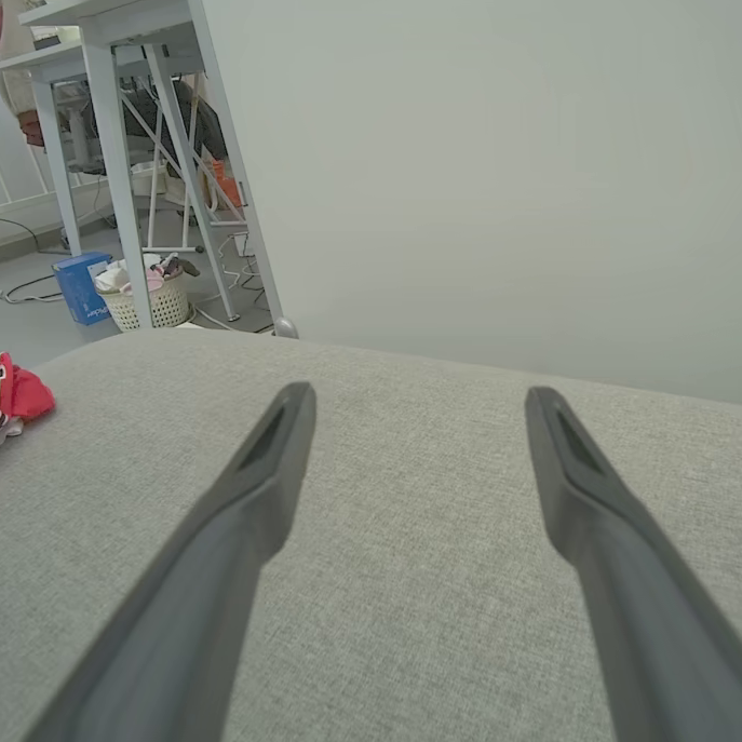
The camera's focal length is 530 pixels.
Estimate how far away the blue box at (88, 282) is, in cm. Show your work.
Physical size: about 20.6 cm
Endpoints: (80, 255), (100, 319)
Size in the image = sqrt((100 - 80)^2 + (319 - 255)^2) = 67 px
Distance from the camera = focal length * physical size / size in the image = 530 * 20.6 / 67 = 163.0 cm
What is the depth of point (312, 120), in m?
0.632
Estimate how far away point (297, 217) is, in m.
0.722
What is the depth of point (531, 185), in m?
0.527
